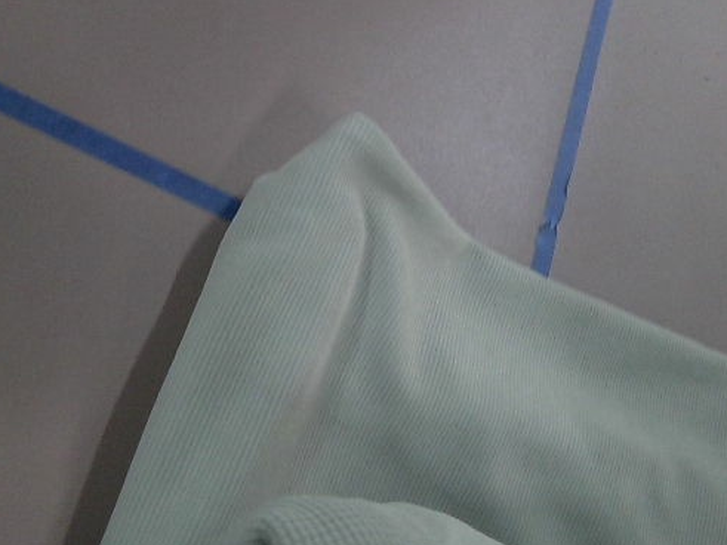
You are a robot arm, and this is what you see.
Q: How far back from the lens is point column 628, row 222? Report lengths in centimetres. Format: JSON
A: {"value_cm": 33.8}
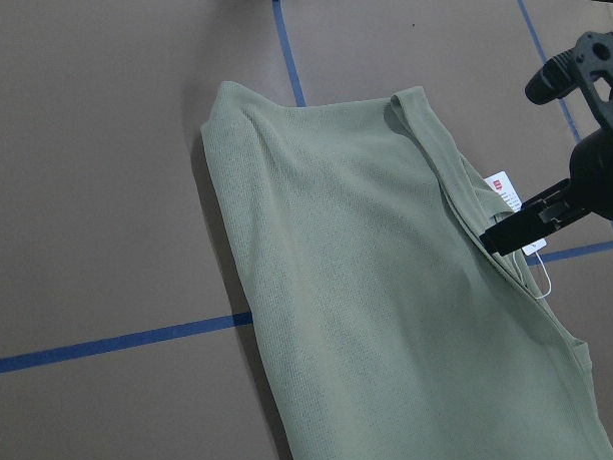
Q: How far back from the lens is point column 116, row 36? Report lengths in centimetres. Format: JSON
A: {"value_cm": 44.3}
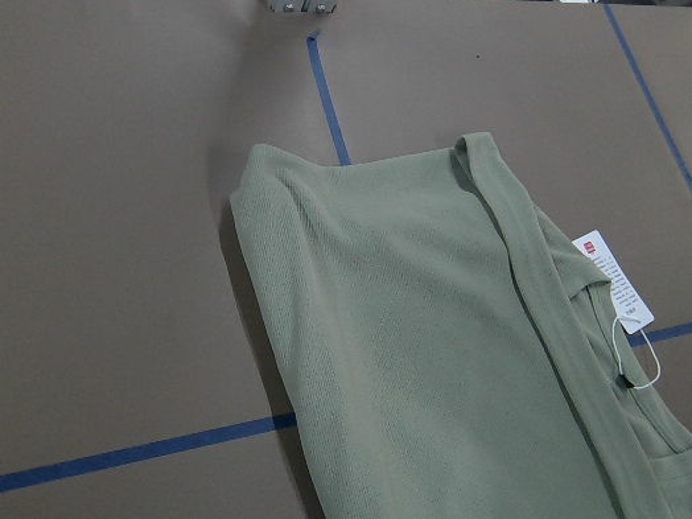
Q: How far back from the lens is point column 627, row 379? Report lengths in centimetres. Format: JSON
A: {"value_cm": 54.5}
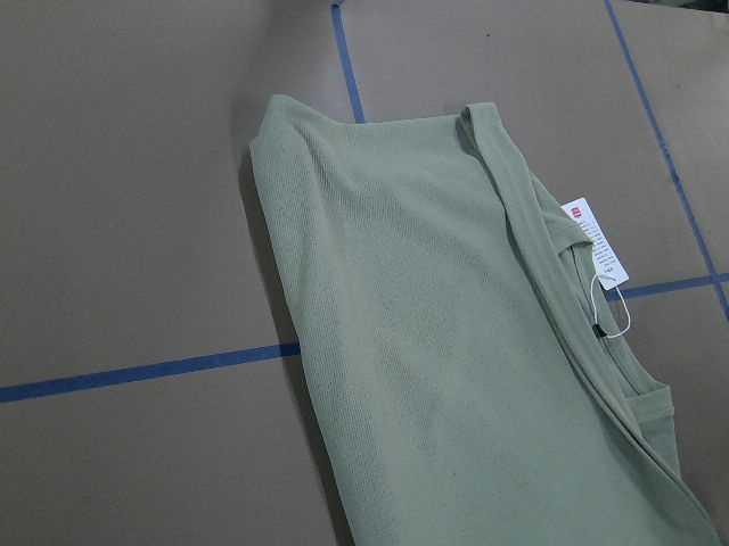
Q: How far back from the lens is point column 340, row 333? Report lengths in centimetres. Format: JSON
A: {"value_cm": 40.8}
